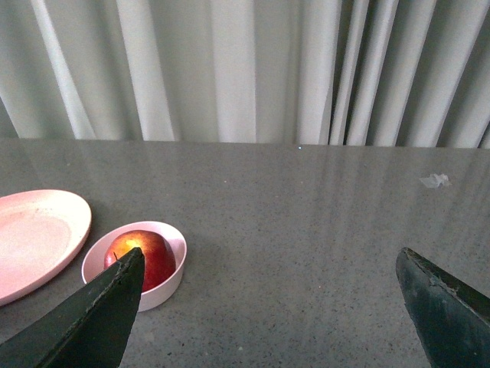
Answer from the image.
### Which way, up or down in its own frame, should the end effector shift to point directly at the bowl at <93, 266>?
down

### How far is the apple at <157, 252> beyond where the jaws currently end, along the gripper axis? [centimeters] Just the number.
18.6

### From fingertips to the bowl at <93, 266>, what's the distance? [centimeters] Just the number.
33.3

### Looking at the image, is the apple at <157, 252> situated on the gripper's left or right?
left

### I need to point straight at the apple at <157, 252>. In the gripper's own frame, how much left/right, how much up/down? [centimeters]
left by 10.8, then down by 16.7

